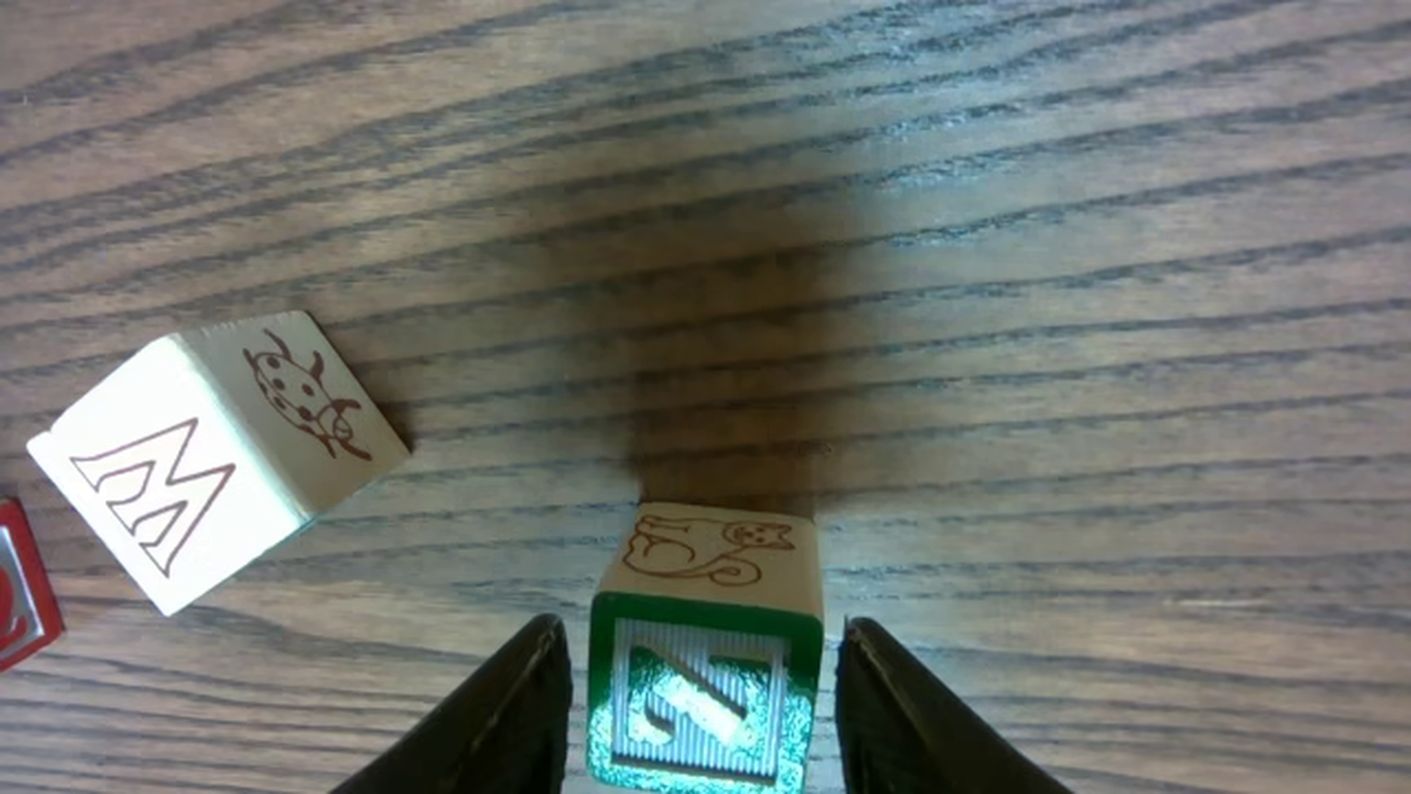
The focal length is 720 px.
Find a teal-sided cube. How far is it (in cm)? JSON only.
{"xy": [708, 605], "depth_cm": 9.0}
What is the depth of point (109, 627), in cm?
13.9
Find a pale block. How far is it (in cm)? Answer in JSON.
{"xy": [228, 437], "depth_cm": 9.3}
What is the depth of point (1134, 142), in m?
0.100
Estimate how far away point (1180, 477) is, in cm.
11.0
